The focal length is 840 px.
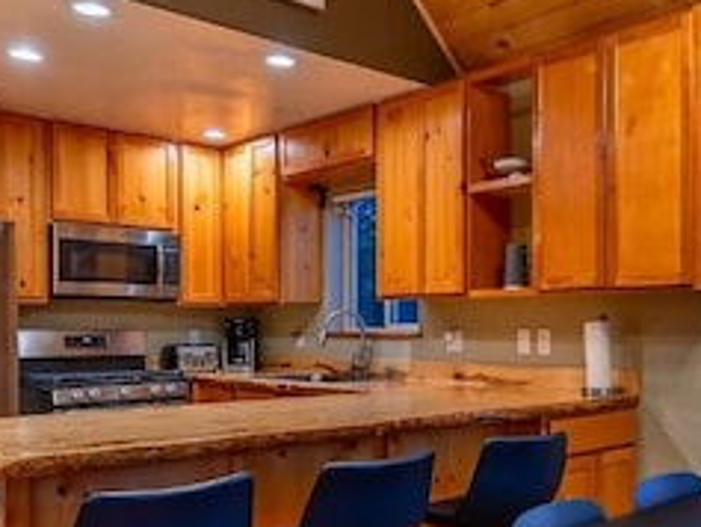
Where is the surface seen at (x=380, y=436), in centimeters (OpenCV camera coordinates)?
(11, 59, 287)

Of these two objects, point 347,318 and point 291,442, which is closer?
point 291,442

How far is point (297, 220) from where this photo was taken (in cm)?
543

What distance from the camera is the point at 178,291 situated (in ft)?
18.2

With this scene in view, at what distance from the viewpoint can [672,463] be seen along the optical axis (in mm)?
3375

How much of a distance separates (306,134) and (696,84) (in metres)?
2.54

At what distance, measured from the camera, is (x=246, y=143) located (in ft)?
18.5

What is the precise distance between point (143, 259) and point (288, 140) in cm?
113

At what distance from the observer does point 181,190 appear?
5650mm

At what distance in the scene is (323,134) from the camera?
4.98 meters

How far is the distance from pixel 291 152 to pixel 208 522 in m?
3.43

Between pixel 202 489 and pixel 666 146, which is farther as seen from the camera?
pixel 666 146

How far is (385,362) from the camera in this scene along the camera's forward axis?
16.1ft

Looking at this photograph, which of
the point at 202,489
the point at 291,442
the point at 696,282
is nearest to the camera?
the point at 202,489

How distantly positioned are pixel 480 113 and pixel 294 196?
5.45 feet

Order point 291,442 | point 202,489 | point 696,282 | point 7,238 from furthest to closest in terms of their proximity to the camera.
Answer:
point 7,238 > point 696,282 > point 291,442 > point 202,489

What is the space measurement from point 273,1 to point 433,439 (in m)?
1.91

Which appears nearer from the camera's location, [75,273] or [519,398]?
[519,398]

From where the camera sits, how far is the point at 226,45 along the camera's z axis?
380 cm

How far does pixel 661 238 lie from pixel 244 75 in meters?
2.12

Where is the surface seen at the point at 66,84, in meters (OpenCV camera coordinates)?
(-1.30, -0.84, 4.54)

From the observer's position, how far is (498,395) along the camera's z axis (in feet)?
11.9

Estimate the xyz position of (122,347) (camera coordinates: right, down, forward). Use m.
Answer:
(-1.34, 0.55, 5.61)
